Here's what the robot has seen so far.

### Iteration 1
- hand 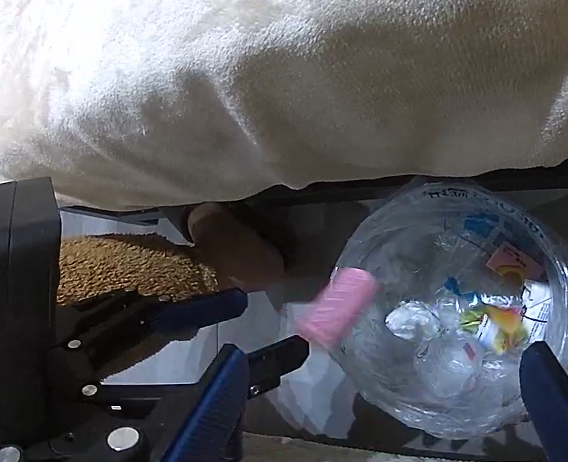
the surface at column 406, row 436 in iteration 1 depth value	20.6 in
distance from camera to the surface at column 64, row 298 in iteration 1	14.3 in

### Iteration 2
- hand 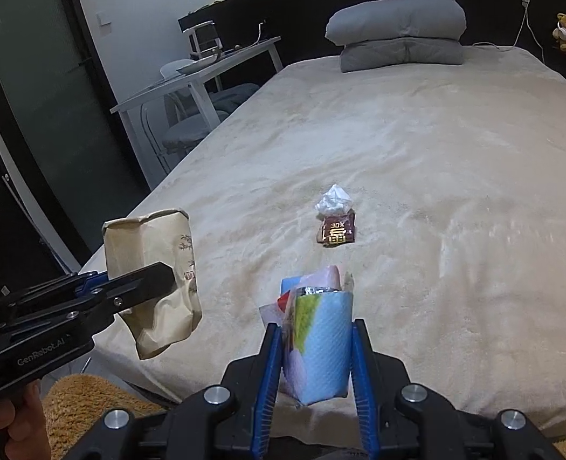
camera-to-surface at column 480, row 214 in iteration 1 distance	18.5 in
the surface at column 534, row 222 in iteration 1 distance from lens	13.3 in
